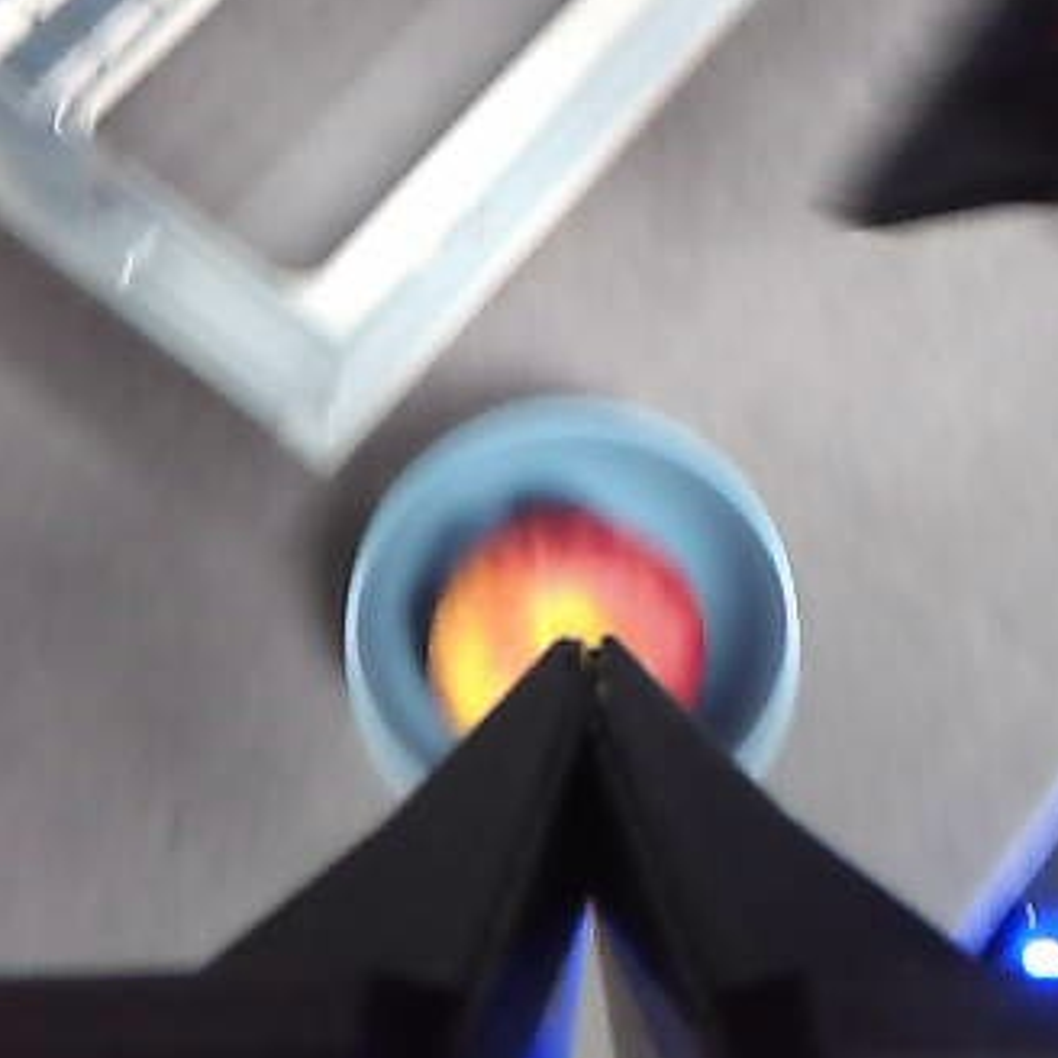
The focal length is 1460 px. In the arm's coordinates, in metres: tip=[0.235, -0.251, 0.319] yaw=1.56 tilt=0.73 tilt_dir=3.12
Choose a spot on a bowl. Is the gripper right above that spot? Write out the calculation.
Bowl: pixel (391, 585)
Spot straight below the gripper: (575, 878)
Offset right in the picture ≈ -0.051 m
Offset up in the picture ≈ 0.074 m
Picture right, in the arm's axes = (cos(yaw), sin(yaw)) = (cos(1.56), sin(1.56)) = (0.011, 1.000)
Picture up, in the arm's axes = (-sin(yaw), cos(yaw)) = (-1.000, 0.011)
Move = offset right × picture right + offset up × picture up = -0.051 × (0.011, 1.000) + 0.074 × (-1.000, 0.011) = (-0.075, -0.050) m
New position = tip + move = (0.235, -0.251) + (-0.075, -0.050) = (0.160, -0.301) m
Distance to move = √((-0.075)² + (-0.050)²) = 0.090 m
Lined up (within 0.02 m)? 0.090 ≥ 0.02, so no
